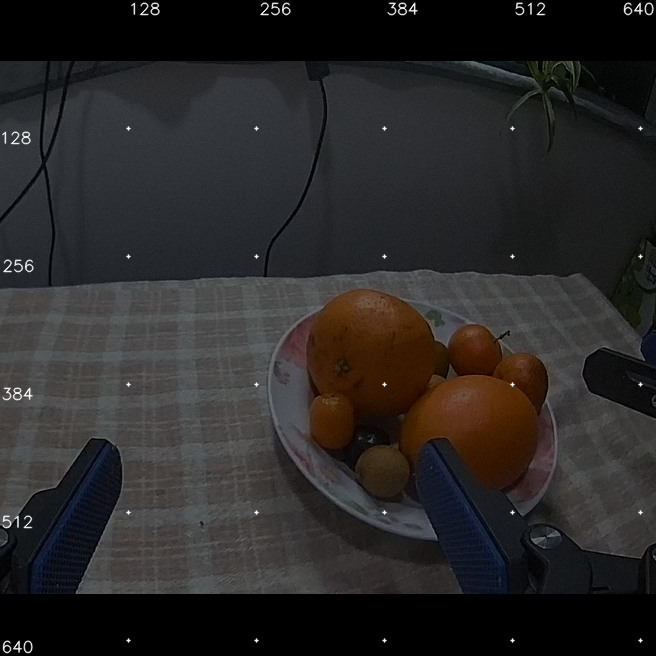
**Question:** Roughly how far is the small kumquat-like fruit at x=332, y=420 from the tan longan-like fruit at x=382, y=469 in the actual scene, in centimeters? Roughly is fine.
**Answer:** Roughly 4 centimetres

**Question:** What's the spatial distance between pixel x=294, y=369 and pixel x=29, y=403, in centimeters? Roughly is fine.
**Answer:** Roughly 16 centimetres

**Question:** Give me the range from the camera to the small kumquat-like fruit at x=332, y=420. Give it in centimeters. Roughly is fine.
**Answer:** Roughly 22 centimetres

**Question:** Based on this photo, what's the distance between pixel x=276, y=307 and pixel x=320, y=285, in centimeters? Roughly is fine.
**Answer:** Roughly 5 centimetres

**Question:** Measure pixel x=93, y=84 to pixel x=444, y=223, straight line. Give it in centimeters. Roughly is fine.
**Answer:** Roughly 45 centimetres

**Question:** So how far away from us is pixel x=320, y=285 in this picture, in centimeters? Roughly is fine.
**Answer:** Roughly 38 centimetres

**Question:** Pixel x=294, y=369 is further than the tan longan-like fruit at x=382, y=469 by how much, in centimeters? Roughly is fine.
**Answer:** Roughly 5 centimetres

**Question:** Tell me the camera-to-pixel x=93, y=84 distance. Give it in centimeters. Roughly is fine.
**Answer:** Roughly 35 centimetres

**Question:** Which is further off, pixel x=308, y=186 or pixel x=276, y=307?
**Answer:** Pixel x=308, y=186

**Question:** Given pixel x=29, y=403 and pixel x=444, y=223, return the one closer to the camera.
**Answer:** Pixel x=29, y=403

